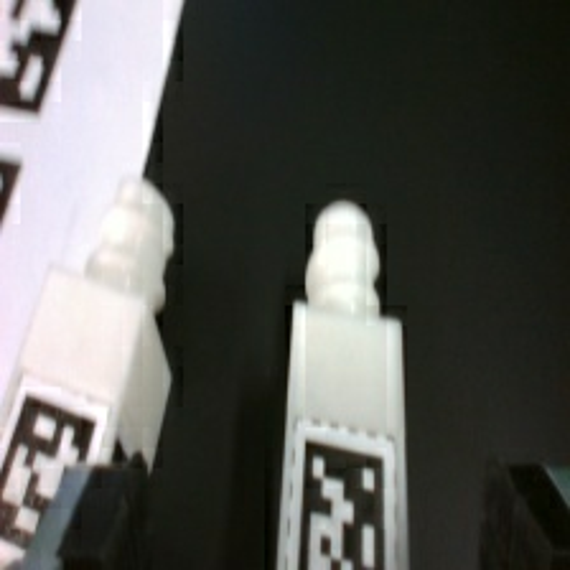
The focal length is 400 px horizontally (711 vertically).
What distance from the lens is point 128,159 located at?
0.164 m

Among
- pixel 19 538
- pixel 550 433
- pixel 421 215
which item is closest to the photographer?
pixel 19 538

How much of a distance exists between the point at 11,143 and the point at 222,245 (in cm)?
9.2

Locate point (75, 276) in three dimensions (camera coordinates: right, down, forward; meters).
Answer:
(-0.060, -0.001, 0.113)

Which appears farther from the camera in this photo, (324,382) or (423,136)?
(423,136)

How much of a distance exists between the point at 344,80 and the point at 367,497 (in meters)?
0.115

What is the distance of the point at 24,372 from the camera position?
0.105 m

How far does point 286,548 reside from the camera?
93 millimetres

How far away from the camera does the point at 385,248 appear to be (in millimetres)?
155

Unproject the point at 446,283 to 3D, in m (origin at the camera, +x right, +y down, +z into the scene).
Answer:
(0.059, 0.001, 0.151)

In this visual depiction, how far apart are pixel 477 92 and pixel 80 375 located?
0.168 meters

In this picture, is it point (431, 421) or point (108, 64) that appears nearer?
point (431, 421)

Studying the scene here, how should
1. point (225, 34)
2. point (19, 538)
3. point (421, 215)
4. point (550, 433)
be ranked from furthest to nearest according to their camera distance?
point (225, 34)
point (421, 215)
point (550, 433)
point (19, 538)

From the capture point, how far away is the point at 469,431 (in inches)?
5.27

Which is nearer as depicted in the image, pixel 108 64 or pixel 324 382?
pixel 324 382

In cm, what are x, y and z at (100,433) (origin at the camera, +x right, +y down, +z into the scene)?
(-4.7, 2.2, 10.1)

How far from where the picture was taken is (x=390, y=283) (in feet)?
0.493

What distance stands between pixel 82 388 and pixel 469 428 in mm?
118

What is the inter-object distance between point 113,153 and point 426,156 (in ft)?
0.423

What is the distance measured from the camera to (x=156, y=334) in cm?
12.1

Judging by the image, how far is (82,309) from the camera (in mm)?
110

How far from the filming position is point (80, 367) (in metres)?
0.105

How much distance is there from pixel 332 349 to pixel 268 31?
0.112 meters
